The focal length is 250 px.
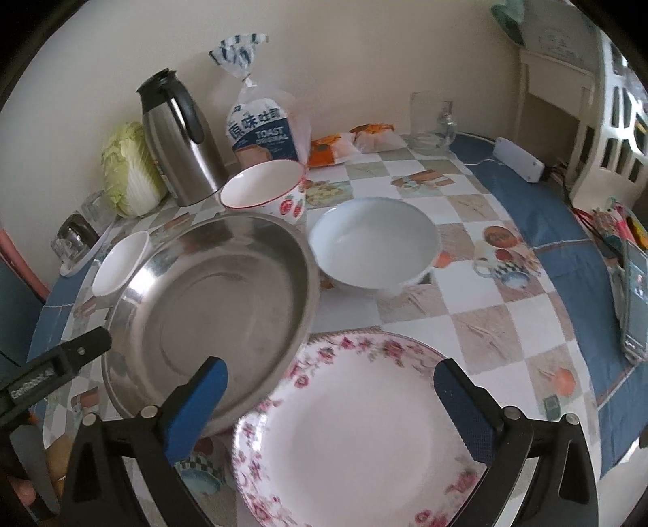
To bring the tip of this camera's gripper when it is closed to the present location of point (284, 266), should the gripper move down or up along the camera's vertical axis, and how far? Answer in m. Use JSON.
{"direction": "up", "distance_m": 0.055}

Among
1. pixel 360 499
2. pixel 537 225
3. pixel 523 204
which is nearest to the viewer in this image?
pixel 360 499

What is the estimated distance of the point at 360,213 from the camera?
0.809ft

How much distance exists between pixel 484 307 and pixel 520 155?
1.200 ft

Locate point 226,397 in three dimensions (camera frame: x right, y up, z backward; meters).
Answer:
(-0.078, -0.085, -0.166)

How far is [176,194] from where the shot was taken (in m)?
0.398

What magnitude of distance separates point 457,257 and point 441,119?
10.86 inches

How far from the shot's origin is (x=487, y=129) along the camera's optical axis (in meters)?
0.439

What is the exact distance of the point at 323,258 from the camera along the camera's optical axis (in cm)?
22.2

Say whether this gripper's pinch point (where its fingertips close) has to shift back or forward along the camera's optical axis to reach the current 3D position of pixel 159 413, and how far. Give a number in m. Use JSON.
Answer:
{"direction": "back", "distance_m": 0.067}

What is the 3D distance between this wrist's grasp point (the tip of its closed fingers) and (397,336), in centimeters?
7.0

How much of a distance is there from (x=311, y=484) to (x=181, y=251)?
27.3 cm

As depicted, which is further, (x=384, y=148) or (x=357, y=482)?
(x=384, y=148)

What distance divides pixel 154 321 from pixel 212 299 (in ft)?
0.252

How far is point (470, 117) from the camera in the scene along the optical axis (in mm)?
423

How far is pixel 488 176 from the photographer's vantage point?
13.27 inches

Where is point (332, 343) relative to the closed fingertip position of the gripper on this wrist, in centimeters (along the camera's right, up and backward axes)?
(0.2, -0.7, -5.8)

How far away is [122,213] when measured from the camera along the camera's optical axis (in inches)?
15.52

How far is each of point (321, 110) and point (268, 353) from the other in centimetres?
49.5

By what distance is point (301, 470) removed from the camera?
149 millimetres

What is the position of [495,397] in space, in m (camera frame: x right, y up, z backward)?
(0.140, -0.093, -0.160)

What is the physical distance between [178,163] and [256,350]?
1.258ft

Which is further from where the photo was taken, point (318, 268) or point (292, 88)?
point (292, 88)

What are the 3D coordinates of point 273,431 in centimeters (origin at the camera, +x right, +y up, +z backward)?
(-4.2, -11.2, -16.5)

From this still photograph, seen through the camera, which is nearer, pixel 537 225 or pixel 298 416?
pixel 298 416

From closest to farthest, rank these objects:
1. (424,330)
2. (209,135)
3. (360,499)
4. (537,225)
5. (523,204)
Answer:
(360,499) → (424,330) → (537,225) → (523,204) → (209,135)

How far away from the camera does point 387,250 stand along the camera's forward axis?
239 mm
